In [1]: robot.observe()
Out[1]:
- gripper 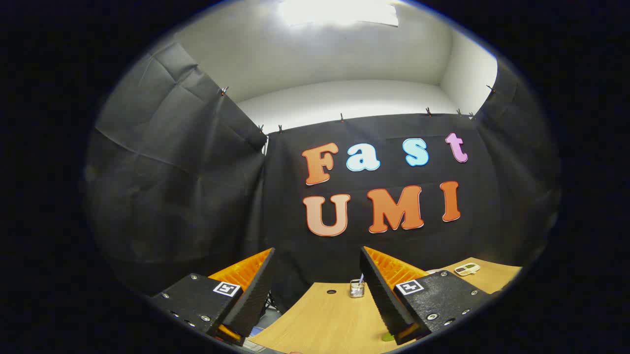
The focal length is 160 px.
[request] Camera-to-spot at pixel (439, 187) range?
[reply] Approximately 35.1in
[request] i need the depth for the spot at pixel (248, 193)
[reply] Approximately 38.0in
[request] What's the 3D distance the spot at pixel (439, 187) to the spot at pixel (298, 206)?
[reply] Approximately 39.0in
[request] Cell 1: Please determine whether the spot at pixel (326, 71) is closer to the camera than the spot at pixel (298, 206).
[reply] No
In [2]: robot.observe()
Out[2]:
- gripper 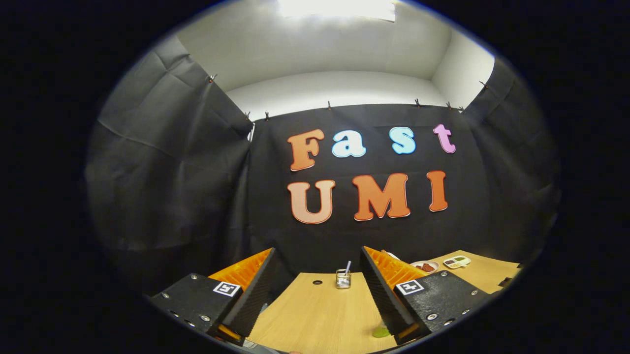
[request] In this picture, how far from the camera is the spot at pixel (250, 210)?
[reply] Approximately 40.4in
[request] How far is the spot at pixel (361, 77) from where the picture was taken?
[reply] Approximately 80.4in
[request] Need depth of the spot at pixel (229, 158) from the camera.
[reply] Approximately 35.0in
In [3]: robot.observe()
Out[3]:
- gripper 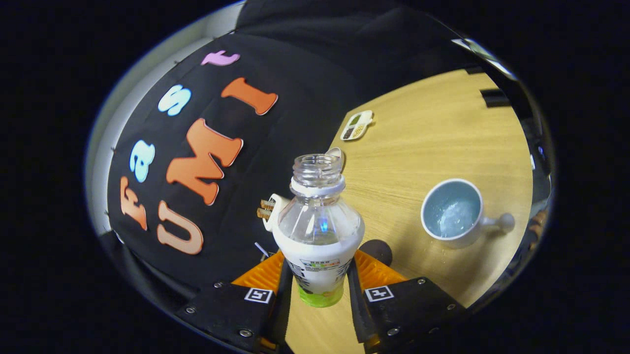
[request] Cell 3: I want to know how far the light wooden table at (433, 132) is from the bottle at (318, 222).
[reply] Approximately 17.5in
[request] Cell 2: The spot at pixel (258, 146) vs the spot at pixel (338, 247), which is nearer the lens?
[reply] The spot at pixel (338, 247)
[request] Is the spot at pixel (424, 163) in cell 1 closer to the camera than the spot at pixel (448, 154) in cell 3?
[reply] No
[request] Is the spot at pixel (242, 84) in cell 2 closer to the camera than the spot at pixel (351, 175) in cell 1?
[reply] No
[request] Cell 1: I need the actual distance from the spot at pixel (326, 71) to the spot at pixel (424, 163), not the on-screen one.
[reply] Approximately 91.2in
